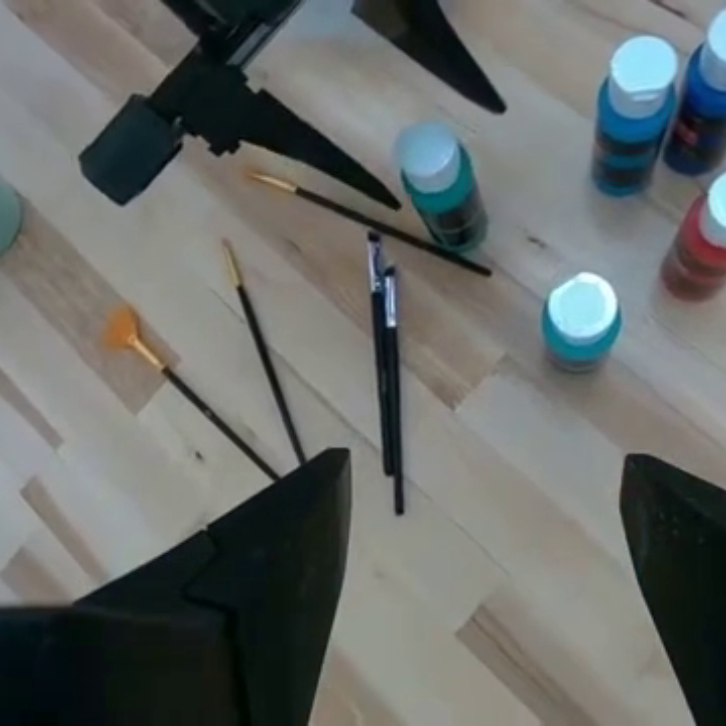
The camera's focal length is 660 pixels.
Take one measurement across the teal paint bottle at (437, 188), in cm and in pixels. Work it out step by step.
Actual size ≈ 3.1 cm
Edges: (411, 196), (475, 178)
Size in pixels = sqrt((475 - 411)^2 + (196 - 178)^2) = 66 px
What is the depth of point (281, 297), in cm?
39.4
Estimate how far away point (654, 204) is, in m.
0.358
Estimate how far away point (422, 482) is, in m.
0.360
